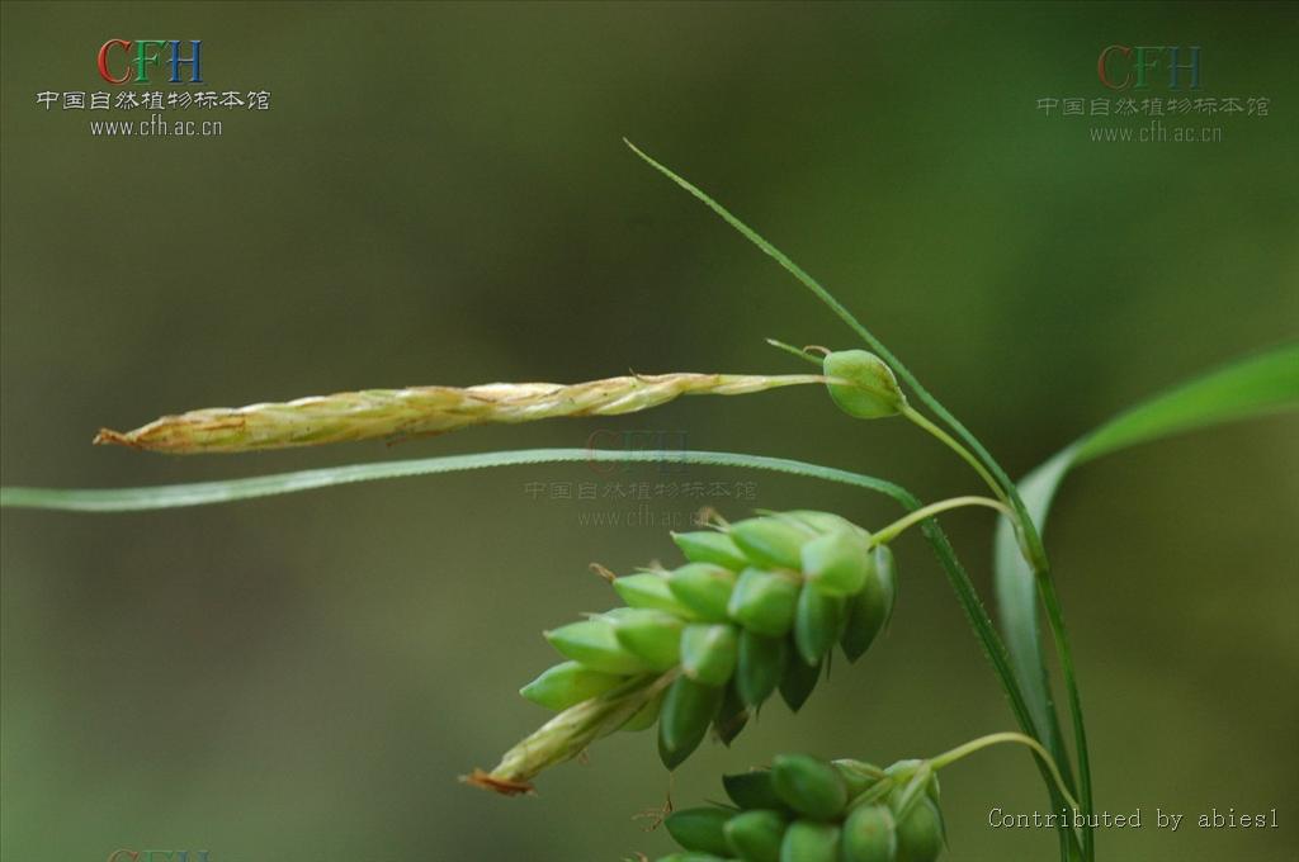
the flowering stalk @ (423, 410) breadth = 2 mm.
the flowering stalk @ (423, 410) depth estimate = 71 mm.
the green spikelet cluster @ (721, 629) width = 8 mm.
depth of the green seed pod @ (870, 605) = 68 mm.
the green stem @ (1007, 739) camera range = 70 mm.
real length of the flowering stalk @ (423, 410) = 32 mm.
